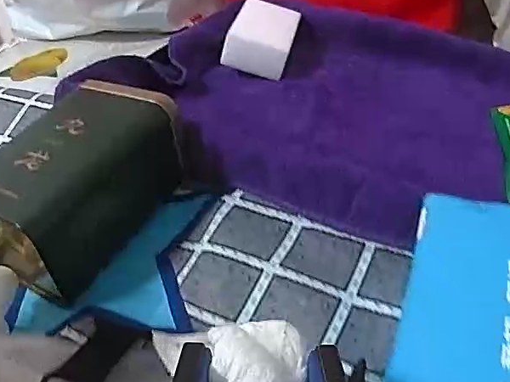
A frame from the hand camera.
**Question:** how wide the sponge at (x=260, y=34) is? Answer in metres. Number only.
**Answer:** 0.050

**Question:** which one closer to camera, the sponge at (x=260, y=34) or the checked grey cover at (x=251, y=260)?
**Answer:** checked grey cover

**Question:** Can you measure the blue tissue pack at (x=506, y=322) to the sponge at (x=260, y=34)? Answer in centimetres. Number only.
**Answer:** 30.1

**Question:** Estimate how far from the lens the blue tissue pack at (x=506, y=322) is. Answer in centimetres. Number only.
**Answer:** 17.1

